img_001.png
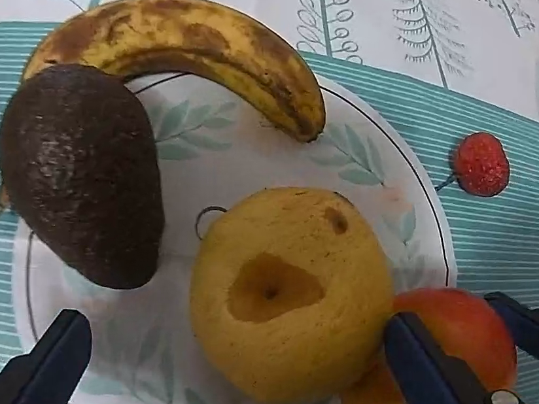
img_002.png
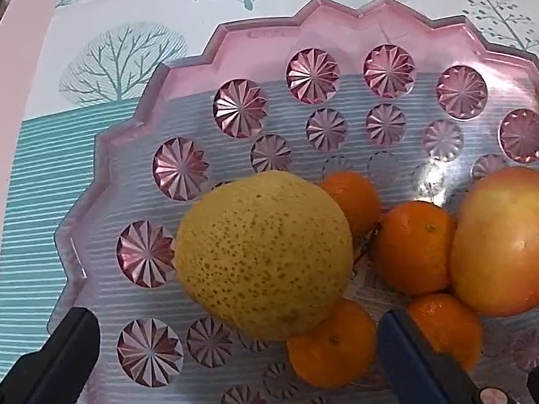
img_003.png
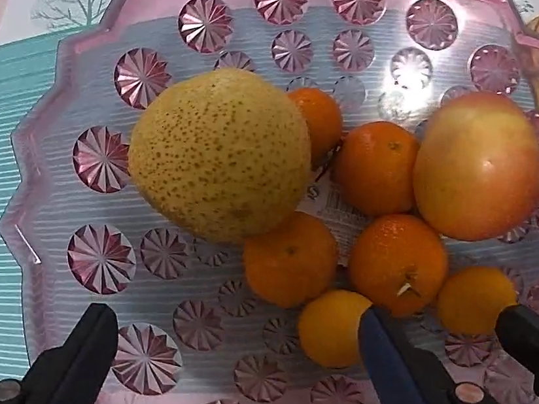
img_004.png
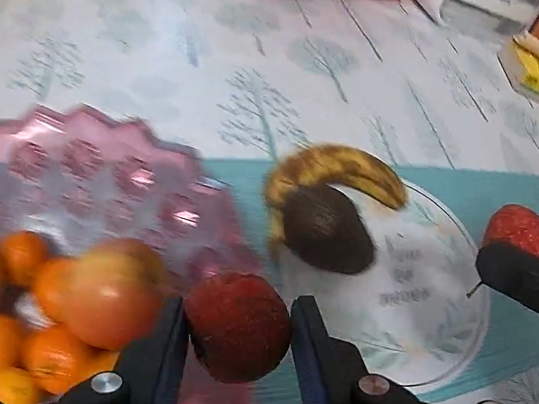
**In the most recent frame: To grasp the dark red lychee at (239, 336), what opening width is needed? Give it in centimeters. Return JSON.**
{"estimate_cm": 2.8}

